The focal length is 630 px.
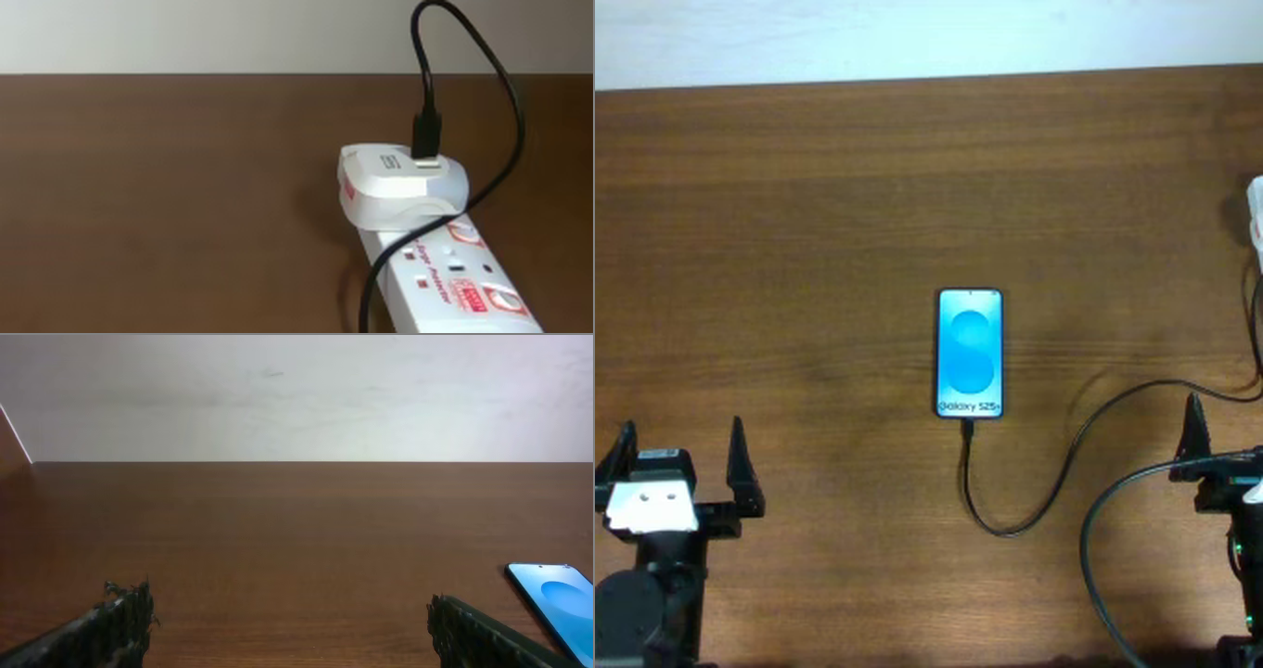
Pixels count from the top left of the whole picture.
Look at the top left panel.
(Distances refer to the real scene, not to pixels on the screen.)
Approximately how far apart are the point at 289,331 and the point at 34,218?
0.608 feet

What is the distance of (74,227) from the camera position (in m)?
0.39

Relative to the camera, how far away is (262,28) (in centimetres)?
60.7

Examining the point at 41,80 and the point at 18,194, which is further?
the point at 41,80

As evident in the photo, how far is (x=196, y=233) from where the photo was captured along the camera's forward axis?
40.0 cm

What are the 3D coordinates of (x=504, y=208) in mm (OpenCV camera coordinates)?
(142, 29, 463)

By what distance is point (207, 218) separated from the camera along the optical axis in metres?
0.42

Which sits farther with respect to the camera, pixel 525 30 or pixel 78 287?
pixel 525 30

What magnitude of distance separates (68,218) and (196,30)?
26.1 centimetres

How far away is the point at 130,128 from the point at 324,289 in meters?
0.23

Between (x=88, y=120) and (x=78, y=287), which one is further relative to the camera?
(x=88, y=120)

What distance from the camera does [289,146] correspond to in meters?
0.51

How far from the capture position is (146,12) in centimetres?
57.7

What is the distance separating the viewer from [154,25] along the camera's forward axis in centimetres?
58.5

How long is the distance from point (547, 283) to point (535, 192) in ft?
0.34

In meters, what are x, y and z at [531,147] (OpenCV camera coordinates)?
(0.188, -0.016, 0.545)

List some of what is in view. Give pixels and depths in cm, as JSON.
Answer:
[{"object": "white adapter", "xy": [403, 180], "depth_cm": 37.1}, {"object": "socket", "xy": [456, 308], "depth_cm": 32.9}]

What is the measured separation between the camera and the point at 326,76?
2.089 feet
